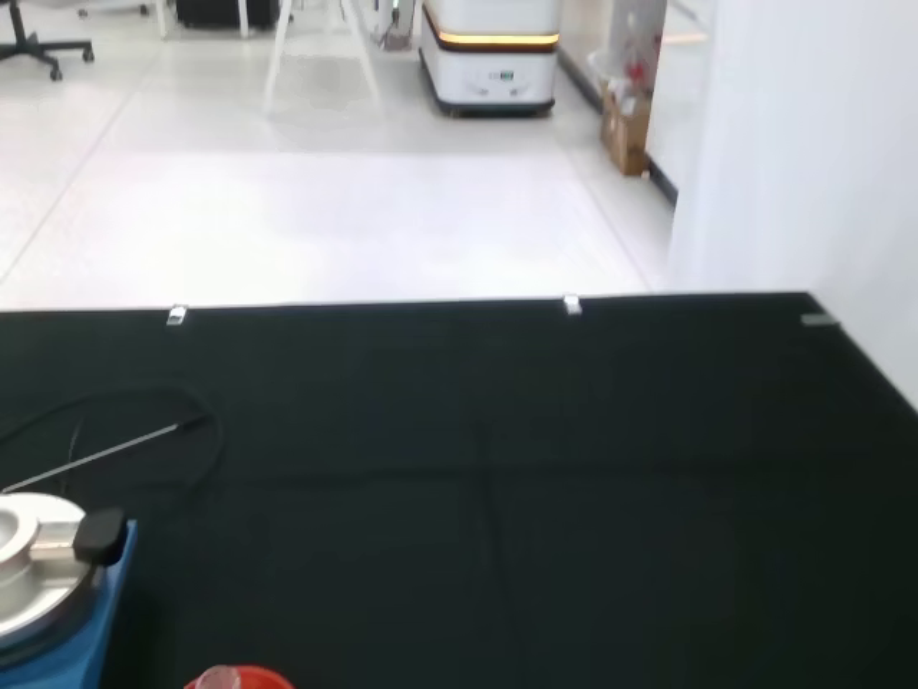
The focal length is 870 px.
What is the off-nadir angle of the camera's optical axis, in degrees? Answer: 58 deg
